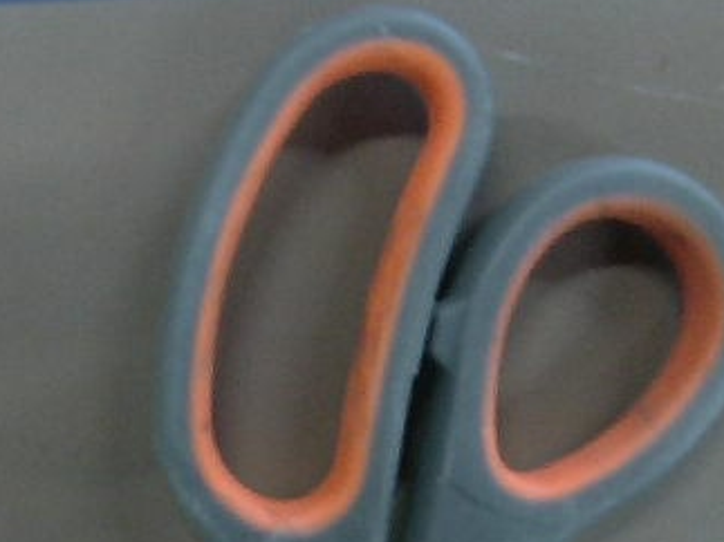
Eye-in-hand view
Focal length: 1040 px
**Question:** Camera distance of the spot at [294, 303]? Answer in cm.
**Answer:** 14.3 centimeters

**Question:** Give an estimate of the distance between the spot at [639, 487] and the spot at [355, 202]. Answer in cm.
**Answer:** 5.4 centimeters

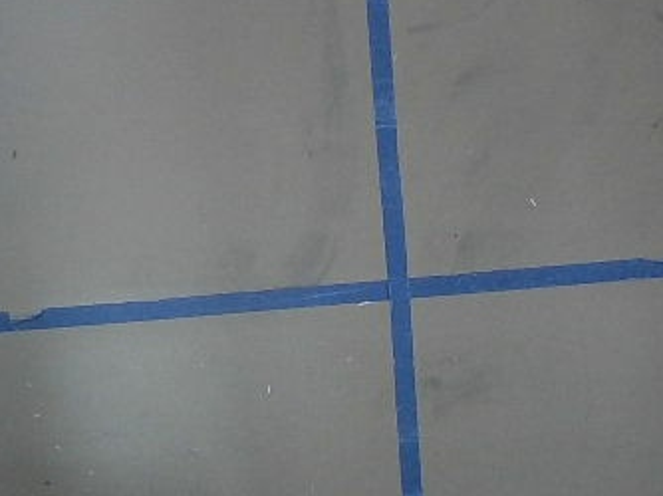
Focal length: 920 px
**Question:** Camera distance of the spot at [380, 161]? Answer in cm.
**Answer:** 44.1 centimeters

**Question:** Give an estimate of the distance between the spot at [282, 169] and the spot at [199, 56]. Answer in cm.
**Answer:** 6.5 centimeters

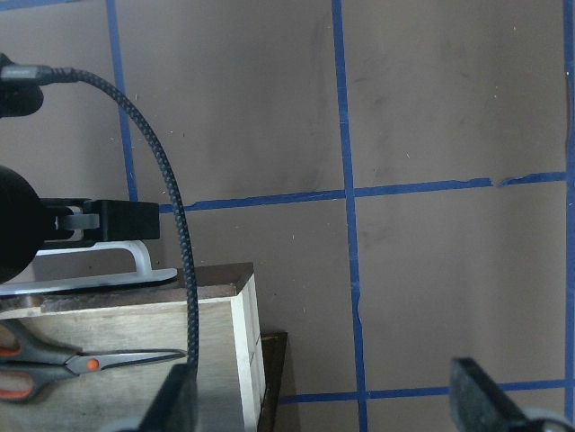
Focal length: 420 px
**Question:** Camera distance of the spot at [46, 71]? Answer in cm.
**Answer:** 24.9 centimeters

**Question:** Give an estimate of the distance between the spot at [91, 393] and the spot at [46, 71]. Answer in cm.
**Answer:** 27.1 centimeters

